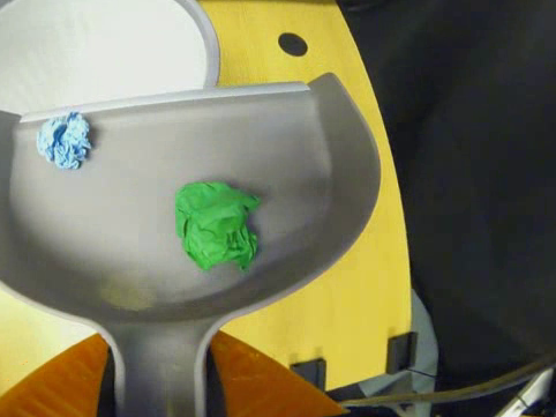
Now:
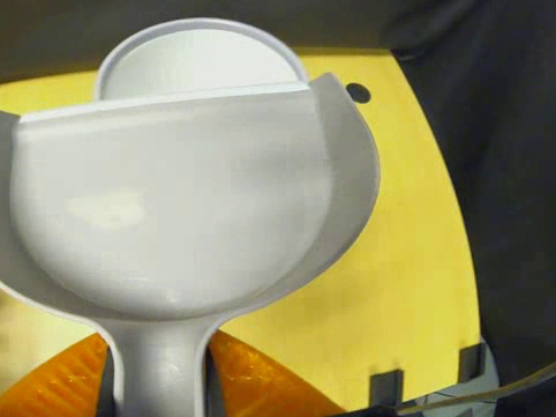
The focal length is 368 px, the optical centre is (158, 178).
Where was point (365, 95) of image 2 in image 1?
[301, 46]
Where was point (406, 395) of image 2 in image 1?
[329, 385]
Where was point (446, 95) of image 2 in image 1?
[395, 55]
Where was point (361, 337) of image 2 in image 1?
[283, 324]
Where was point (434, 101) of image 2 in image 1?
[380, 59]
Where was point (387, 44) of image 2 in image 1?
out of view
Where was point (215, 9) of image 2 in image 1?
out of view
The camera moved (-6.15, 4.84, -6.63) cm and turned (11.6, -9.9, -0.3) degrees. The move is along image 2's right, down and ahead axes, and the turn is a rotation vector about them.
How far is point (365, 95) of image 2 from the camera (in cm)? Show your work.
In image 1: (301, 46)
Lens distortion: too large to triangulate
Estimated depth ≈ 63.5 cm
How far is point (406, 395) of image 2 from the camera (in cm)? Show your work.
In image 1: (329, 385)
Lens distortion: too large to triangulate
Estimated depth ≈ 36.8 cm
